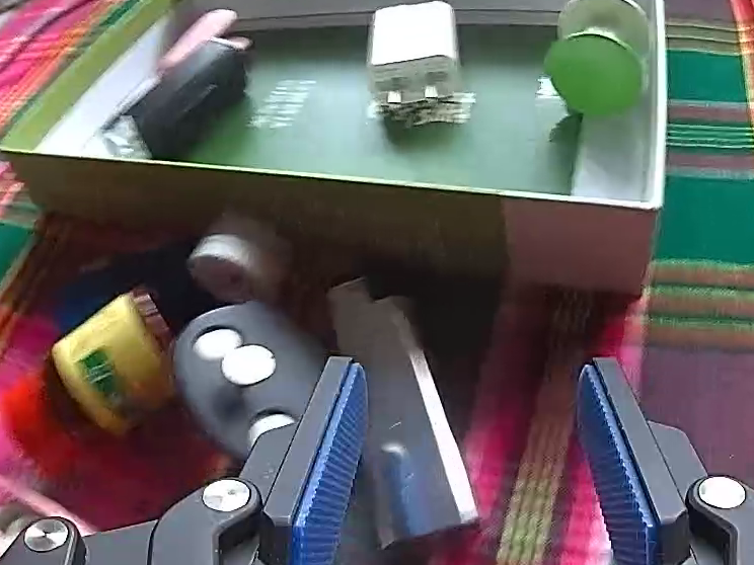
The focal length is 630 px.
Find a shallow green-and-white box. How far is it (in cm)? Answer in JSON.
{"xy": [540, 222], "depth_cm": 15.2}
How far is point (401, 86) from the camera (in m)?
0.224
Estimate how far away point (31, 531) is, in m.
0.062
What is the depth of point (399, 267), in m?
0.178
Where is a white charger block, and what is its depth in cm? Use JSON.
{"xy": [410, 44], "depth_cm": 22.4}
